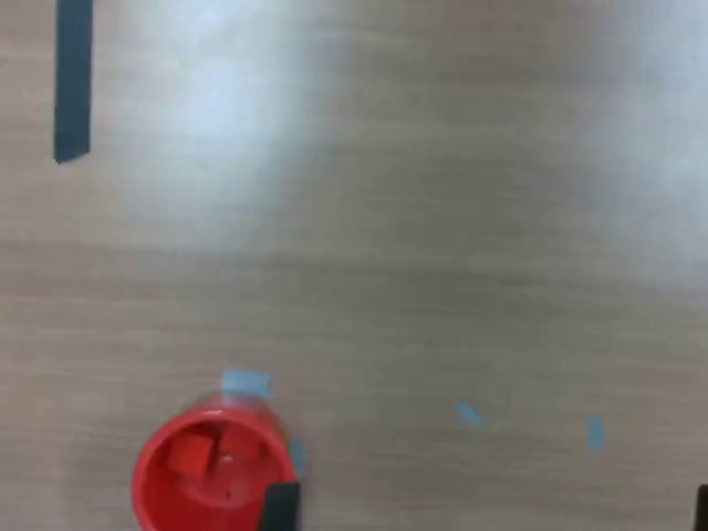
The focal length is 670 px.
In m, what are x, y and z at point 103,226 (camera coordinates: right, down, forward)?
(-0.168, -0.028, 0.458)

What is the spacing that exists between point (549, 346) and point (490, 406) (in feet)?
0.196

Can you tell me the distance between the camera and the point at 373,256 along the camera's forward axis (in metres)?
0.472

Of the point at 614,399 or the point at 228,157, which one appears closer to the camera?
the point at 228,157

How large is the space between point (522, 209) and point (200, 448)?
273 millimetres

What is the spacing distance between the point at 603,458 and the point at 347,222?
0.826 feet

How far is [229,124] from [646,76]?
0.952ft

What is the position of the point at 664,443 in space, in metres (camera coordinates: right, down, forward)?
(0.226, 0.128, 0.496)

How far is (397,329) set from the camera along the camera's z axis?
47.7 centimetres

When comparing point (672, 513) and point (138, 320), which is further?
point (672, 513)

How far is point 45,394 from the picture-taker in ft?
1.527

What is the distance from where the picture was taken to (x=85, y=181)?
17.91 inches

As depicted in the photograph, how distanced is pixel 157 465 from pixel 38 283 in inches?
5.83

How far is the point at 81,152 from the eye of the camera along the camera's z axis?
0.453 m

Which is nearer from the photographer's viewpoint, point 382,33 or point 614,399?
point 382,33

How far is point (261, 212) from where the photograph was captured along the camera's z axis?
1.523ft

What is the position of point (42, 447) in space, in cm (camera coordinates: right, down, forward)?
(-21.2, 12.3, 46.8)

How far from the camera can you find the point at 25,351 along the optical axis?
46.2 cm

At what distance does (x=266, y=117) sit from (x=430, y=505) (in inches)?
11.69

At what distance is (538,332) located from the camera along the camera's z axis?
0.484m

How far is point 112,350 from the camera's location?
0.466 metres
